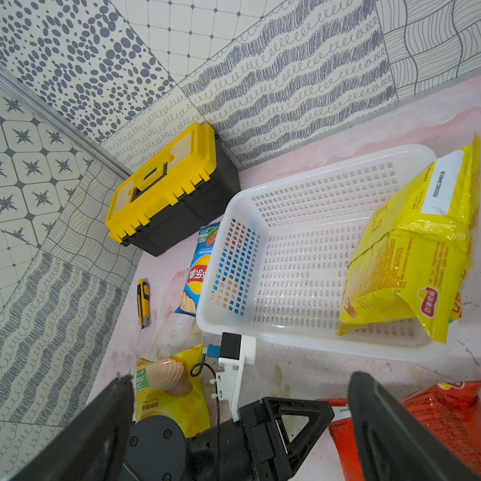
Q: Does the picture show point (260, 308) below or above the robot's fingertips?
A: Above.
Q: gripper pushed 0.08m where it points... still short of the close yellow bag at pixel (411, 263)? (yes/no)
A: Yes.
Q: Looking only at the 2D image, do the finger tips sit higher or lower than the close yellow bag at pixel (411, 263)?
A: Lower.
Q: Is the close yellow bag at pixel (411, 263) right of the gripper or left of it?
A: Right.
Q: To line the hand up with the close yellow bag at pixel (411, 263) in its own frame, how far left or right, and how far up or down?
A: Right by 0.146m, then down by 0.035m.
